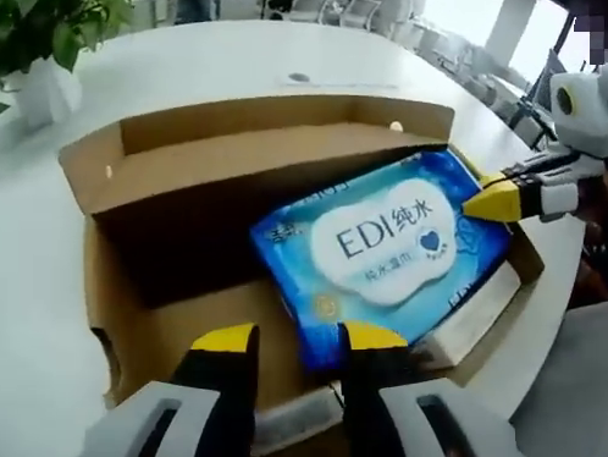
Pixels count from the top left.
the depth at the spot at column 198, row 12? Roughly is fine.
66 inches.
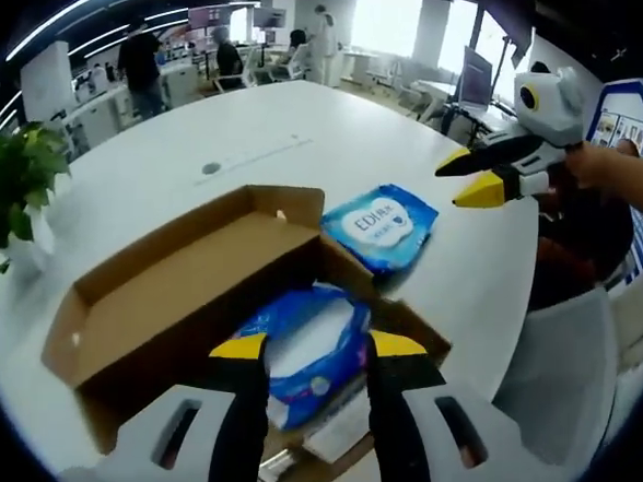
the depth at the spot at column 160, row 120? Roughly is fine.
23 inches.
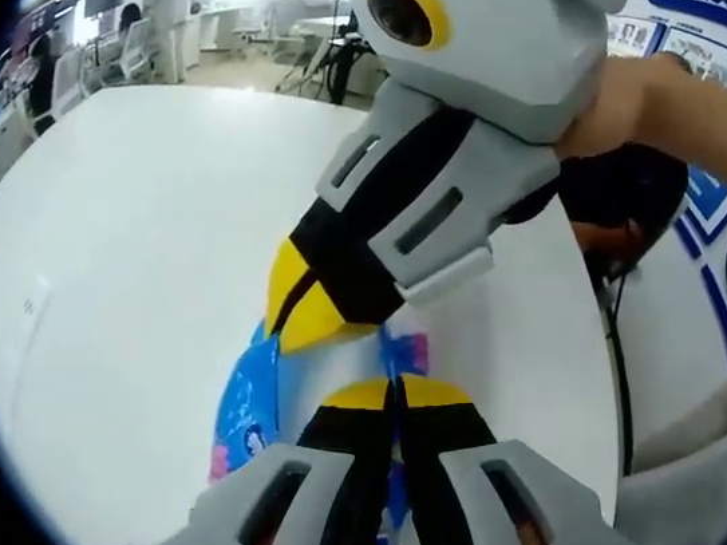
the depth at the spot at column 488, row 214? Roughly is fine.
3 inches.
